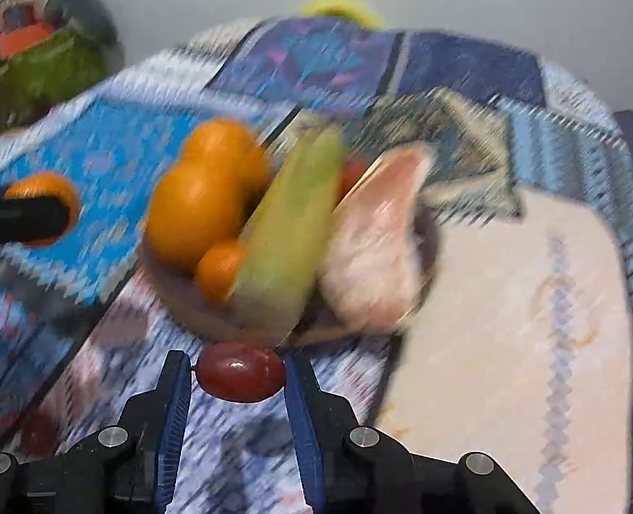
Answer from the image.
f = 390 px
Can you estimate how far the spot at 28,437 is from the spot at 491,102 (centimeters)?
50.9 centimeters.
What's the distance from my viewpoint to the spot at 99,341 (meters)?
0.198 meters.
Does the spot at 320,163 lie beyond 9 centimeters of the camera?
Yes.
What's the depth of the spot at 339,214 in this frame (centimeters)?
19.6 centimeters.
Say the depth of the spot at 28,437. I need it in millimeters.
150 millimeters.
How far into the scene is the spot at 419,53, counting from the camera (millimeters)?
480 millimeters.
